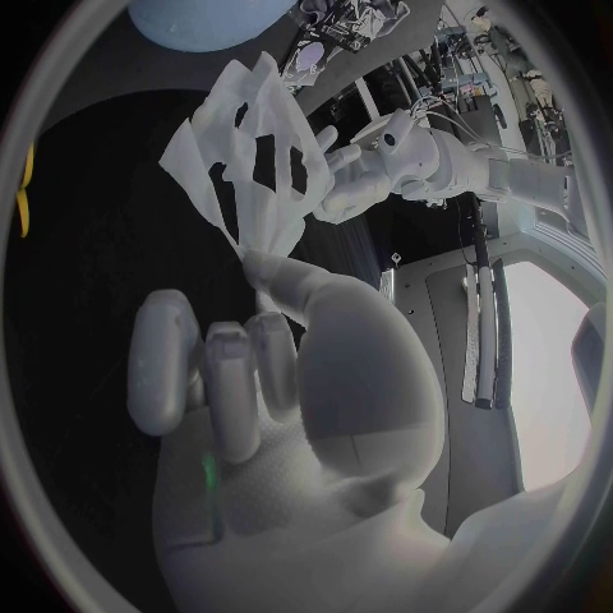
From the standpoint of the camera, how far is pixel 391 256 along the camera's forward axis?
277.5 centimetres

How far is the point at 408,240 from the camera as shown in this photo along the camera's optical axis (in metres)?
2.521

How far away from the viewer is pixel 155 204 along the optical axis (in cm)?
38.0

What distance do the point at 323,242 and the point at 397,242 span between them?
2141 mm

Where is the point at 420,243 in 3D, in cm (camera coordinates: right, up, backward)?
(203.1, 85.6, -244.0)

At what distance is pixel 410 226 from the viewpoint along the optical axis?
94.26 inches

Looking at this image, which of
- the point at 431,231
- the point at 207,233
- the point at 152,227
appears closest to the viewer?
the point at 152,227

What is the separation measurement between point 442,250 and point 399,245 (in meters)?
0.800

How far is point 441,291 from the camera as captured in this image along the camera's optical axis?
72.12 inches

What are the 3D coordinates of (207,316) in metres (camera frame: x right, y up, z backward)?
(-0.309, -0.027, -0.515)

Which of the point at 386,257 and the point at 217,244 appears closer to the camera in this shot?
the point at 217,244

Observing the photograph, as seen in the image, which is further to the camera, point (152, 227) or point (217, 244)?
point (217, 244)

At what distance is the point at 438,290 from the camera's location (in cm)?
186.8

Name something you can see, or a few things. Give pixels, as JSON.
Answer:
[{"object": "mask", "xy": [249, 155]}]

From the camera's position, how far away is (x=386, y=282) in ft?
8.486

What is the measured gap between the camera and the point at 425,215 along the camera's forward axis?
2181 mm

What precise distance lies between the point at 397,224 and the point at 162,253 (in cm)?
304.1

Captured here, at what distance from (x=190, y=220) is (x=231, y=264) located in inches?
7.88
